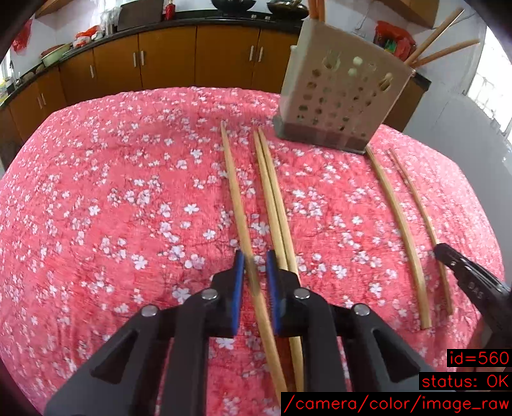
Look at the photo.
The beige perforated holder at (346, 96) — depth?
Approx. 166 millimeters
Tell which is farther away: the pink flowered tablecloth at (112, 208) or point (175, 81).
Point (175, 81)
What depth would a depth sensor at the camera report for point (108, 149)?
Approx. 171 millimeters
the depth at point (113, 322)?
Approx. 86 millimeters
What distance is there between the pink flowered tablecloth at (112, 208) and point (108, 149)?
Approx. 92 millimeters
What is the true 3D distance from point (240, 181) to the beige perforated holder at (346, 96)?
Approx. 144 millimeters
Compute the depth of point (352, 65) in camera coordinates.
Approx. 133 millimeters
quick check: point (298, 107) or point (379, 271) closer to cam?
Point (379, 271)
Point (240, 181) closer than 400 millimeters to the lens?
Yep
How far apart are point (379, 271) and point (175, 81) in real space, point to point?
Approx. 1402 millimeters
